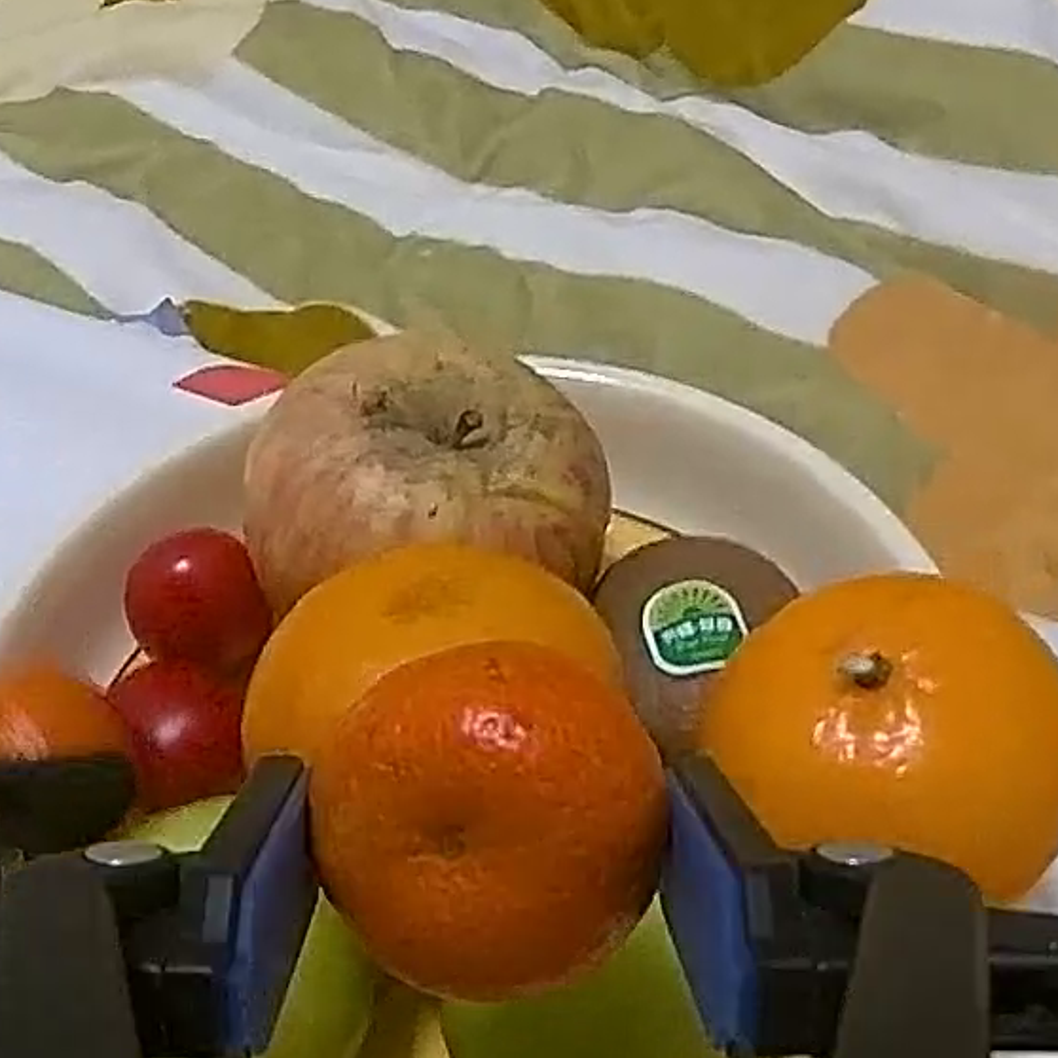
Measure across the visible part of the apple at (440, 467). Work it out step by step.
Physical size ≈ 6.9 cm
Edges: (243, 483), (604, 454)
Apparent size = √((604 − 243)² + (483 − 454)²) = 362 px
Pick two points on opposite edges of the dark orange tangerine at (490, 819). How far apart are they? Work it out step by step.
Physical size ≈ 3.4 cm
Edges: (446, 652), (536, 993)
Apparent size = √((536 − 446)² + (993 − 652)²) = 353 px
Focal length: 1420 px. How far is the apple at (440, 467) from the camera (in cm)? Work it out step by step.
Depth = focal length × physical size / apparent size = 1420 × 6.9 / 362 = 27.1 cm
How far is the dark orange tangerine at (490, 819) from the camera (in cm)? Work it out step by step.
Depth = focal length × physical size / apparent size = 1420 × 3.4 / 353 = 13.7 cm
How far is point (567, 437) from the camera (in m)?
0.271
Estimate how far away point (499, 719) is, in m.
0.127
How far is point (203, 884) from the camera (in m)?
0.106
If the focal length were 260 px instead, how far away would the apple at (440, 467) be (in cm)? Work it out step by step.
Depth = focal length × physical size / apparent size = 260 × 6.9 / 362 = 5.0 cm
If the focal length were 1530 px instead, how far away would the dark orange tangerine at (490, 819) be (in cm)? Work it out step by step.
Depth = focal length × physical size / apparent size = 1530 × 3.4 / 353 = 14.7 cm
